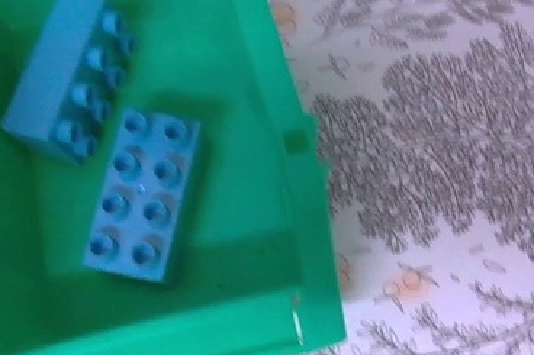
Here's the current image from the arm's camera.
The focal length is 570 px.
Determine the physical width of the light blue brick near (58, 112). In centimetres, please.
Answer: Somewhere near 3.5 cm.
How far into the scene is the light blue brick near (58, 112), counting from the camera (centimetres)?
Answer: Looks like 20.8 cm.
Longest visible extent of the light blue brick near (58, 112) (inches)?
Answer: Around 2.5 in long.
